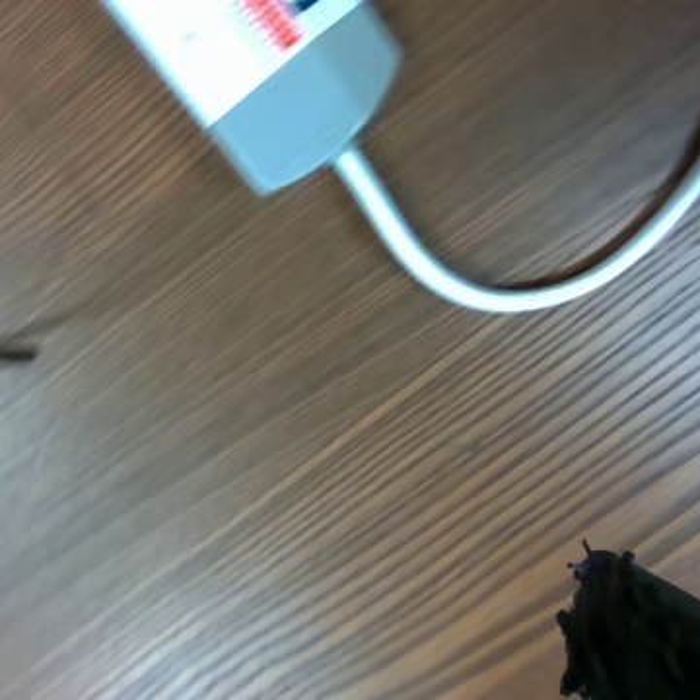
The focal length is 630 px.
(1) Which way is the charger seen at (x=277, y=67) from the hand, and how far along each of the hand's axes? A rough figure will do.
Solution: To get to the charger seen at (x=277, y=67): 0cm right, 7cm up and 15cm forward.
